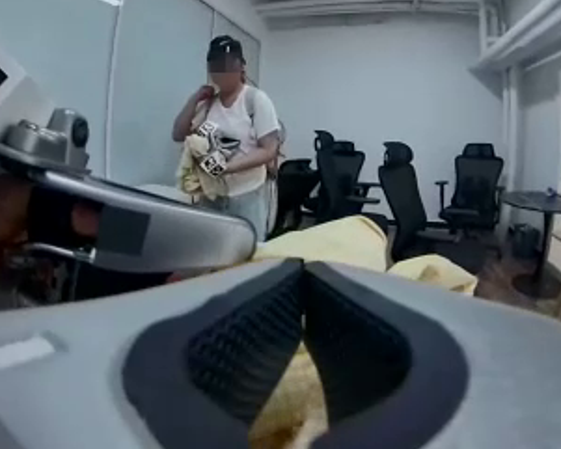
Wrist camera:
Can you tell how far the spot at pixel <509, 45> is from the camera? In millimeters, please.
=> 1756 mm
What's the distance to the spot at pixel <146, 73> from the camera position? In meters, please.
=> 1.89 m
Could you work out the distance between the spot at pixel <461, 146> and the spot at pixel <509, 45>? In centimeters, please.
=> 147 cm
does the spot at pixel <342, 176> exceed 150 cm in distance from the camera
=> yes
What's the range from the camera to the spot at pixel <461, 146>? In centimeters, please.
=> 309 cm
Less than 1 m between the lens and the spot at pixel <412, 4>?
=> no
